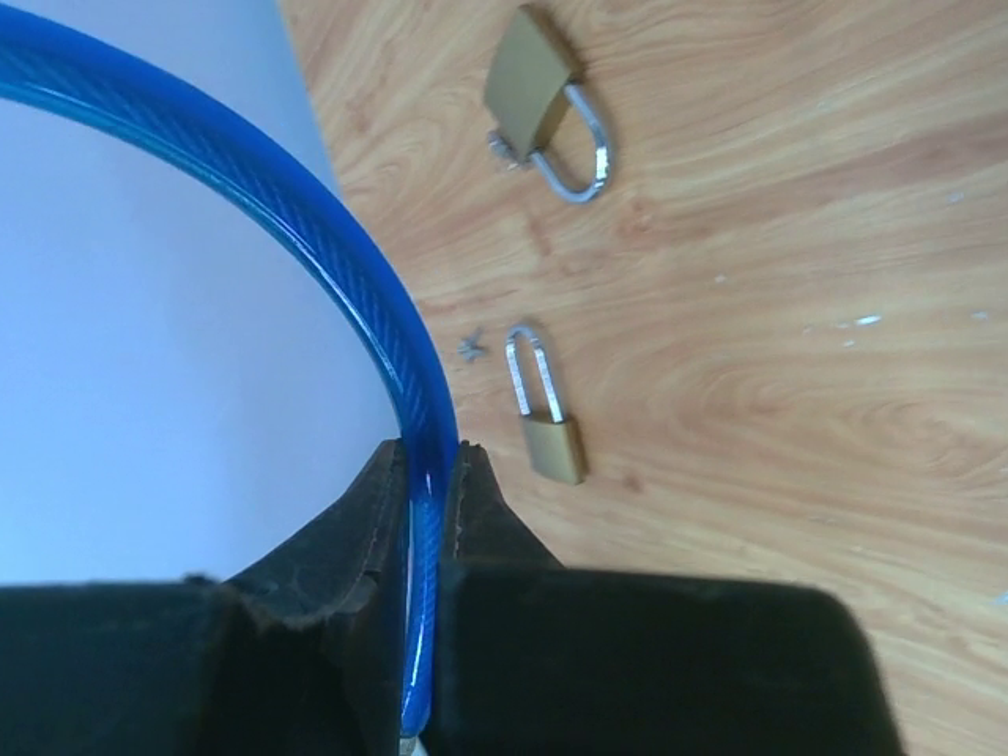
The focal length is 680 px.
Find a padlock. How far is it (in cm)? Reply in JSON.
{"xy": [552, 433], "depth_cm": 46.9}
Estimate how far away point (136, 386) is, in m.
0.701
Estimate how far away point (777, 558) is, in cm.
34.3
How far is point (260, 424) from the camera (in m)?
0.757
